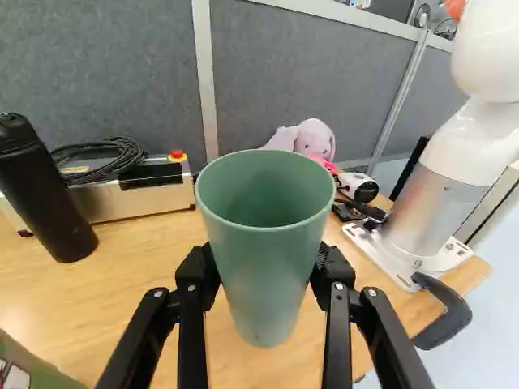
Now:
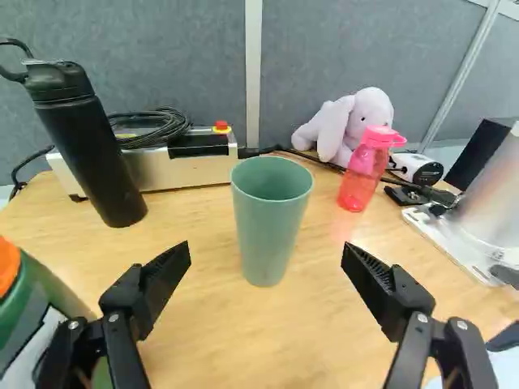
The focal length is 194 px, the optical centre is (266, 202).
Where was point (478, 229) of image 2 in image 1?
[401, 241]
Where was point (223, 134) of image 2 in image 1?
[177, 163]
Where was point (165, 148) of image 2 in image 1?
[116, 181]
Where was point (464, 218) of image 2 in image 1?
[392, 231]
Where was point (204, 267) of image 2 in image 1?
hidden
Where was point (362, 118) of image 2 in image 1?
[306, 146]
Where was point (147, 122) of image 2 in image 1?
[101, 151]
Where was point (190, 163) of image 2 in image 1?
[144, 193]
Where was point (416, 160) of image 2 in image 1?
[357, 179]
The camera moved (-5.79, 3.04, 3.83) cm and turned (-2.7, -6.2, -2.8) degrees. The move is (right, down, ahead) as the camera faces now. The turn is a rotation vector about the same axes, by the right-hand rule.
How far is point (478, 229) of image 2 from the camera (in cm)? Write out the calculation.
In image 1: (401, 241)
Lens distortion: too large to triangulate
Depth by eye ≈ 33.9 cm
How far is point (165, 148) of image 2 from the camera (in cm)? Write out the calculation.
In image 1: (116, 181)
Lens distortion: small
With the camera's turn undone = (116, 181) rotated by (2.7, 6.2, 2.8) degrees = (148, 167)
Parallax in y = 167 − 148 = 19 px
Pixels from centre = 167 − 202 = -35 px
Depth = (focal length × move down − pixels from centre × move ahead) ÷ parallax = (194 × 3.04 − (-35) × 3.83) ÷ 19 = (589.76 − (-134.05)) ÷ 19 = 723.81 ÷ 19 = 38.1 cm
